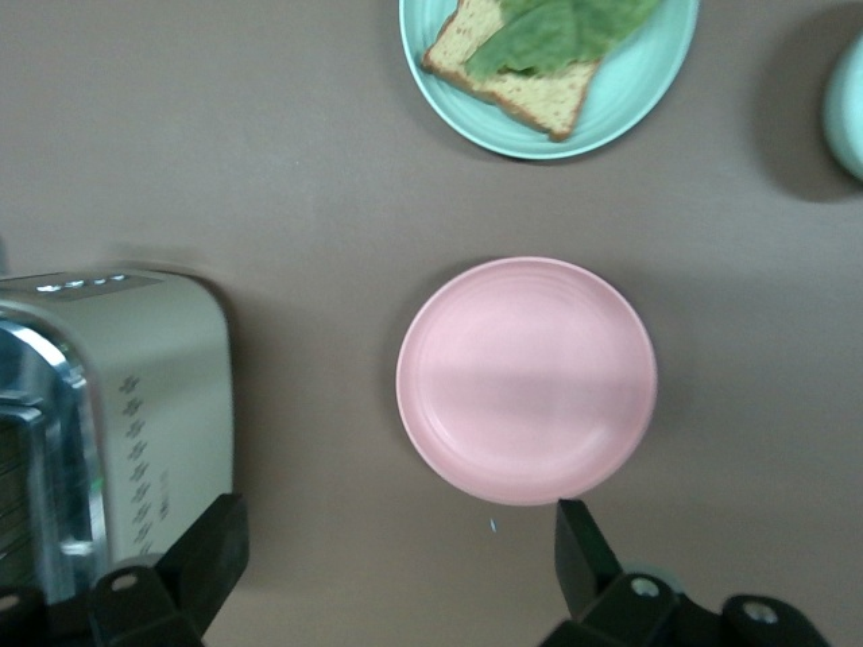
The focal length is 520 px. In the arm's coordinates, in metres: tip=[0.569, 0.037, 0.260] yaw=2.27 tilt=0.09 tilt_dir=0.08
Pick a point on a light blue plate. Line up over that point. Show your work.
Light blue plate: pixel (634, 77)
Spot straight below the gripper: (439, 354)
Error right in the picture ~ 0.143 m
Error up in the picture ~ 0.204 m
Picture right, in the arm's axes = (cos(yaw), sin(yaw)) = (cos(2.27), sin(2.27)) = (-0.644, 0.765)
Picture up, in the arm's axes = (-sin(yaw), cos(yaw)) = (-0.765, -0.644)
Move = error right * picture right + error up * picture up = 0.143 * (-0.644, 0.765) + 0.204 * (-0.765, -0.644) = (-0.248, -0.022) m
Target = tip + move = (0.569, 0.037) + (-0.248, -0.022) = (0.321, 0.015) m
Length of the move = sqrt((-0.248)**2 + (-0.022)**2) = 0.249 m
Lined up already (within 0.02 m)? 0.249 >= 0.02, so no
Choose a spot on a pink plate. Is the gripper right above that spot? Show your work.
Pink plate: pixel (526, 376)
Spot straight below the gripper: (439, 354)
Error right in the picture ~ 0.070 m
Error up in the picture ~ -0.020 m
Picture right, in the arm's axes = (cos(yaw), sin(yaw)) = (cos(2.27), sin(2.27)) = (-0.644, 0.765)
Picture up, in the arm's axes = (-sin(yaw), cos(yaw)) = (-0.765, -0.644)
Move = error right * picture right + error up * picture up = 0.070 * (-0.644, 0.765) + (-0.020) * (-0.765, -0.644) = (-0.030, 0.066) m
Target = tip + move = (0.569, 0.037) + (-0.030, 0.066) = (0.539, 0.103) m
Length of the move = sqrt((-0.030)**2 + 0.066**2) = 0.072 m
Lined up (within 0.02 m)? 0.072 >= 0.02, so no
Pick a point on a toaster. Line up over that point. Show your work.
Toaster: pixel (117, 407)
Spot straight below the gripper: (439, 354)
Error right in the picture ~ -0.167 m
Error up in the picture ~ 0.005 m, ignoring height (the point only appears below the landing spot because of the viewpoint)
Picture right, in the arm's axes = (cos(yaw), sin(yaw)) = (cos(2.27), sin(2.27)) = (-0.644, 0.765)
Picture up, in the arm's axes = (-sin(yaw), cos(yaw)) = (-0.765, -0.644)
Move = error right * picture right + error up * picture up = -0.167 * (-0.644, 0.765) + 0.005 * (-0.765, -0.644) = (0.104, -0.131) m
Target = tip + move = (0.569, 0.037) + (0.104, -0.131) = (0.673, -0.094) m
Length of the move = sqrt(0.104**2 + (-0.131)**2) = 0.167 m
Lined up already (within 0.02 m)? 0.167 >= 0.02, so no
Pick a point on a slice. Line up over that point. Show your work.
Slice: pixel (546, 104)
Spot straight below the gripper: (439, 354)
Error right in the picture ~ 0.079 m
Error up in the picture ~ 0.184 m
Picture right, in the arm's axes = (cos(yaw), sin(yaw)) = (cos(2.27), sin(2.27)) = (-0.644, 0.765)
Picture up, in the arm's axes = (-sin(yaw), cos(yaw)) = (-0.765, -0.644)
Move = error right * picture right + error up * picture up = 0.079 * (-0.644, 0.765) + 0.184 * (-0.765, -0.644) = (-0.192, -0.058) m
Target = tip + move = (0.569, 0.037) + (-0.192, -0.058) = (0.377, -0.021) m
Length of the move = sqrt((-0.192)**2 + (-0.058)**2) = 0.201 m
Lined up already (within 0.02 m)? 0.201 >= 0.02, so no
